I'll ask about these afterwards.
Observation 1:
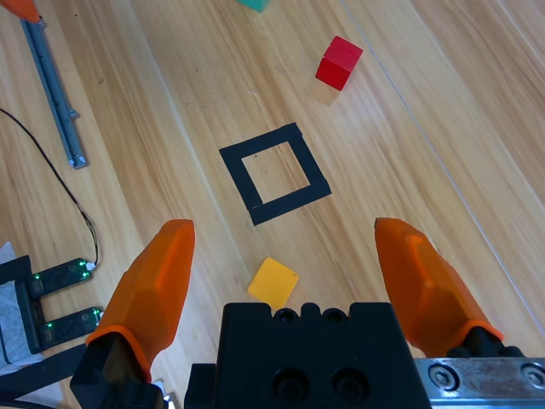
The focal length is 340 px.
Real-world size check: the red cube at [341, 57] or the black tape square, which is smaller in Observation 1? red cube
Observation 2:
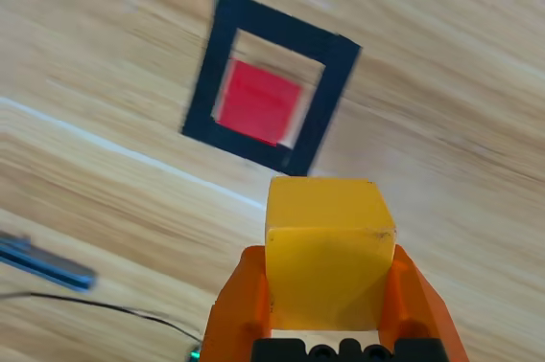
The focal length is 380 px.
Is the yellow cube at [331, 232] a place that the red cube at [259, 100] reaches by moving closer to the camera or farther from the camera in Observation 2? closer
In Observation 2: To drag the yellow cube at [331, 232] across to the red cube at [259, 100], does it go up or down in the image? up
